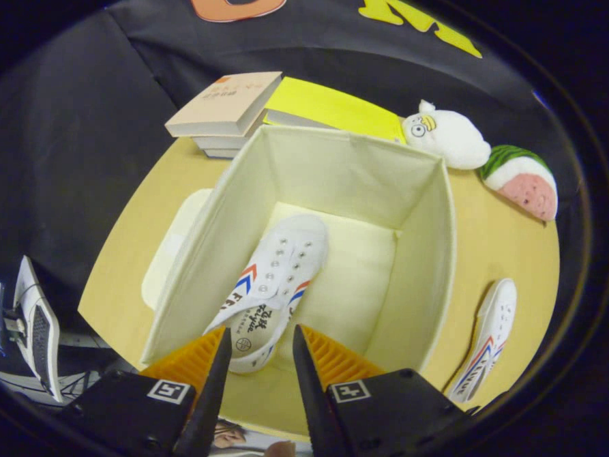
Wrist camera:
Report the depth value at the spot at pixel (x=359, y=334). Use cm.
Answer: That's 22.6 cm.
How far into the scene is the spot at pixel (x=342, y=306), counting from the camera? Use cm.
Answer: Its depth is about 24.5 cm.
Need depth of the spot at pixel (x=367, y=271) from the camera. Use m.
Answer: About 0.273 m.
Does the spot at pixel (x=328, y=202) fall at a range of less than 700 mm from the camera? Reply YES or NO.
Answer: YES
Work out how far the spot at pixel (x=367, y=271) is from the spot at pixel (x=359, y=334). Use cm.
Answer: Around 9.3 cm.
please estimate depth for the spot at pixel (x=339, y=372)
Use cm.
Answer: Close to 8.2 cm.
